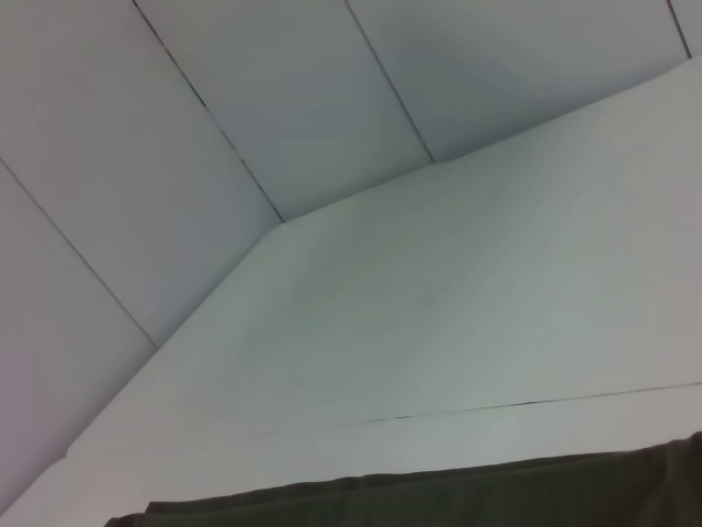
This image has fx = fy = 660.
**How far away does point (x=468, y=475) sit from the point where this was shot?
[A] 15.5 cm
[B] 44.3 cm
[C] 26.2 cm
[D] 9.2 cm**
[B]

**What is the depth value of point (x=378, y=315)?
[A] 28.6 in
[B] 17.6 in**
[A]

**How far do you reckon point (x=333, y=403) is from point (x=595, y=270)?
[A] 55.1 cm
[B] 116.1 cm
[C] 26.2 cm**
[C]

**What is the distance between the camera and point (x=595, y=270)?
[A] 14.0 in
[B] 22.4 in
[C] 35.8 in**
[B]

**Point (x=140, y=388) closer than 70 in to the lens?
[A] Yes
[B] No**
[A]

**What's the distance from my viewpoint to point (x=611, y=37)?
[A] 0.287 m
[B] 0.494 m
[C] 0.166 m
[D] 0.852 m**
[D]

